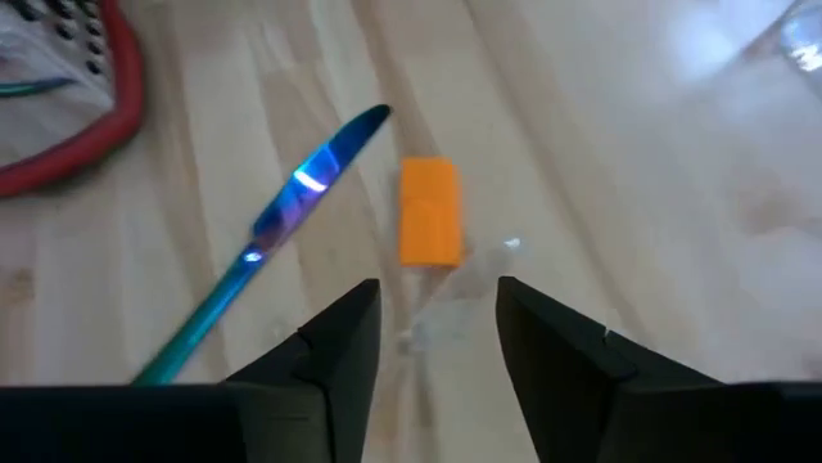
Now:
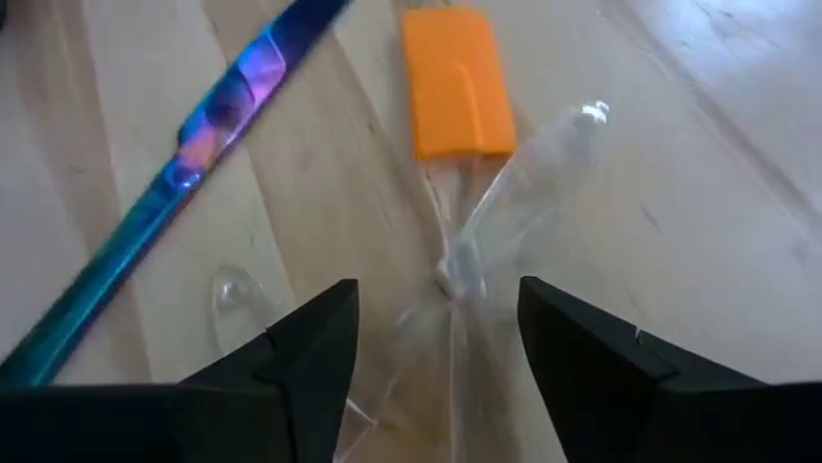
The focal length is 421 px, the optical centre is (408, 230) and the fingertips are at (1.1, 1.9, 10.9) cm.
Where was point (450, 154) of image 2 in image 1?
[419, 264]
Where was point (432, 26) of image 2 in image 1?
[418, 175]
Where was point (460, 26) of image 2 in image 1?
[436, 176]
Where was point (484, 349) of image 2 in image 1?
[427, 389]
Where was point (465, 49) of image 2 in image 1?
[439, 190]
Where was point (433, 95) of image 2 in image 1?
[414, 225]
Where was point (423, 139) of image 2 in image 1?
[404, 251]
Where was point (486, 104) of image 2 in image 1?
[444, 234]
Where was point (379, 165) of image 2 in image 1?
[377, 264]
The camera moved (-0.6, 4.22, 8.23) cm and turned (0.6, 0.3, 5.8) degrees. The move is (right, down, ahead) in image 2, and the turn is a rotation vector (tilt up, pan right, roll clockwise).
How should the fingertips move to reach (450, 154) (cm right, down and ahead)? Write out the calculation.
Match in image 1: (419, 264)
Lens distortion: small
Corrected for the turn = (419, 264) rotated by (-0.6, -0.3, -5.8) degrees = (420, 267)
Parallax in y = 267 - 154 = 113 px
Pixels from centre = 267 - 230 = 37 px
Depth = (focal length * move down - pixels from centre * move ahead) / parallax = (421 * 4.22 - 37 * 8.23) / 113 = (1776.62 - 304.51) / 113 = 1472.11 / 113 = 13.0 cm
Right of the camera = (x - centre x) * depth / focal length = (450 - 408) * 13.0 / 421 = 1.3 cm
Down from the camera = (y - centre y) * depth / focal length = (154 - 230) * 13.0 / 421 = -2.3 cm
Offset = (right, down, depth) - fingertips = (1.3, -2.3, 13.0) - (1.1, 1.9, 10.9) = (0.2, -4.2, 2.1) cm
Would closing now pinch that exact spot? no
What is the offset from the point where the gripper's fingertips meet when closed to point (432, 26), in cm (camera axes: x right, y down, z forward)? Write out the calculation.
Match in image 1: (418, 175)
Lens distortion: small
Corrected for the turn = (418, 175) rotated by (-0.6, -0.3, -5.8) degrees = (410, 179)
Parallax in y = 179 - 26 = 153 px
Pixels from centre = 179 - 230 = -51 px
Depth = (focal length * move down - pixels from centre * move ahead) / parallax = (421 * 4.22 - (-51) * 8.23) / 153 = (1776.62 - (-419.73)) / 153 = 2196.35 / 153 = 14.4 cm
Right of the camera = (x - centre x) * depth / focal length = (432 - 408) * 14.4 / 421 = 0.8 cm
Down from the camera = (y - centre y) * depth / focal length = (26 - 230) * 14.4 / 421 = -7.0 cm
Offset = (right, down, depth) - fingertips = (0.8, -7.0, 14.4) - (1.1, 1.9, 10.9) = (-0.3, -8.9, 3.5) cm
Would closing now pinch that exact spot? no
